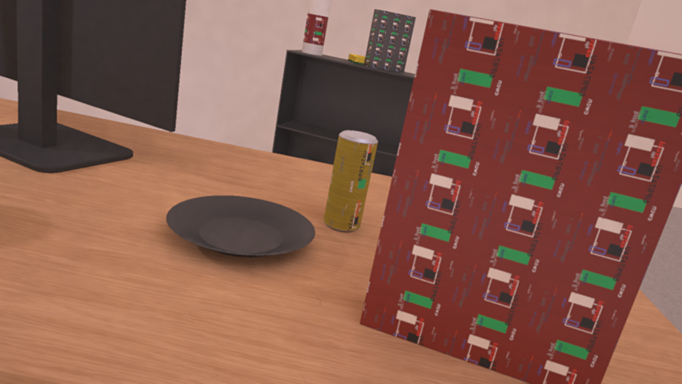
(1) Verify: the plate at pixel (240, 225) has smaller depth from the camera than the spot at (528, 222).
[a] Yes [b] No
Solution: [b] No
(2) Verify: the can at pixel (349, 180) has smaller depth from the camera than the spot at (646, 213).
[a] No [b] Yes
Solution: [a] No
(3) Verify: the spot at (557, 203) has smaller depth from the camera than the spot at (282, 198).
[a] No [b] Yes
Solution: [b] Yes
(4) Verify: the spot at (87, 186) has smaller depth from the camera than the spot at (594, 352).
[a] Yes [b] No
Solution: [b] No
(5) Estimate the distance from the camera to the spot at (577, 298).
[a] 271 millimeters [b] 440 millimeters [c] 167 millimeters [d] 103 millimeters
Solution: [b] 440 millimeters
